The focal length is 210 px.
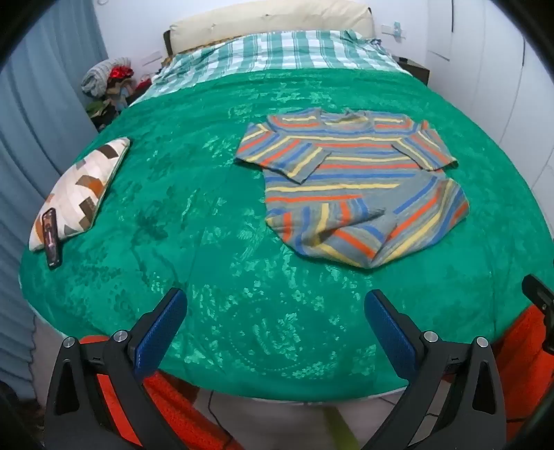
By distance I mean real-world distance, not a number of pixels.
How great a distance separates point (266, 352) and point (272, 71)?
1.123m

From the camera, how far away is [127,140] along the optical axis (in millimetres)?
557

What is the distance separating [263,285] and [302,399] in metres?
0.156

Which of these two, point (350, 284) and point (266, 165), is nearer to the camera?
point (350, 284)

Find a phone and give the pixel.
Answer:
(52, 239)

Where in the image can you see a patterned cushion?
[83,187]

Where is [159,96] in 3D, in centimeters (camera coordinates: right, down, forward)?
(-67.2, -78.2, 94.5)

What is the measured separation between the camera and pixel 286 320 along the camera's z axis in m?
0.239

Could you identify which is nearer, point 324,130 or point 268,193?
point 268,193

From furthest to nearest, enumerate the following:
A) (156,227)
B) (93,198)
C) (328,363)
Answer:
(93,198) > (156,227) > (328,363)

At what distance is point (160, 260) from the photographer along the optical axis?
302mm

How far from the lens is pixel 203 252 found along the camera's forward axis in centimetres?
30.3

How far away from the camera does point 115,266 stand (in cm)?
30.1

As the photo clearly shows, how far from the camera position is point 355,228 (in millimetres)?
269

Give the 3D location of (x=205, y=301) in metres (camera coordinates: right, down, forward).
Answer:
(-0.091, 0.095, 0.261)

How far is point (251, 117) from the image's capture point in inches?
20.69

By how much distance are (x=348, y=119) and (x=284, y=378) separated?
0.537 meters

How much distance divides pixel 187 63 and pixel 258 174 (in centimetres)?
149.1

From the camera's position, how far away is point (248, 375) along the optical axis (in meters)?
0.211
